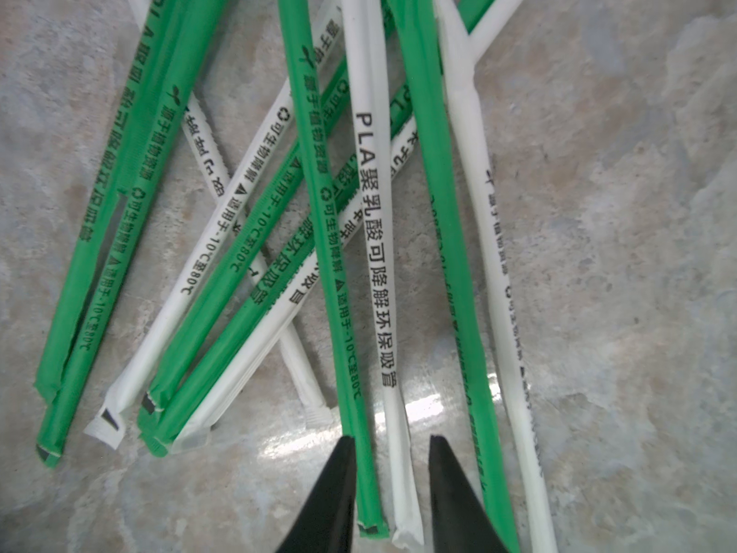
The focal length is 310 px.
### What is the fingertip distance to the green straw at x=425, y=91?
10 cm.

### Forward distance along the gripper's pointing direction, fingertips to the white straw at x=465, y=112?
5 cm.

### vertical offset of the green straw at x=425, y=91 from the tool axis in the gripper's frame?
Up by 9 cm.

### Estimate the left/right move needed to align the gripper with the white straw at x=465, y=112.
Right by 2 cm.

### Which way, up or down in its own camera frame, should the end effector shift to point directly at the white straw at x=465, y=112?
Up.

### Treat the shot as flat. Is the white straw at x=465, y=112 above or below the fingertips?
Above.

